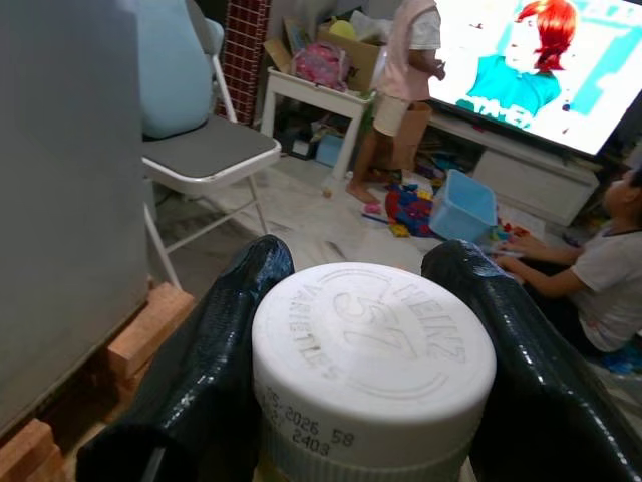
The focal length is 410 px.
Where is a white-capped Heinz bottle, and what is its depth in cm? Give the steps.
Position in the image: (373, 351)
Opposite edges: (253, 372), (496, 372)
Span in the image = 496 − 253 = 243 px
Physical span ≈ 3.5 cm
Distance = focal length × physical span ÷ span in the image = 410 × 3.5 ÷ 243 = 5.9 cm
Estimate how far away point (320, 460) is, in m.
0.060
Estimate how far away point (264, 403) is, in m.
0.061
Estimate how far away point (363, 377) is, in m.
0.057
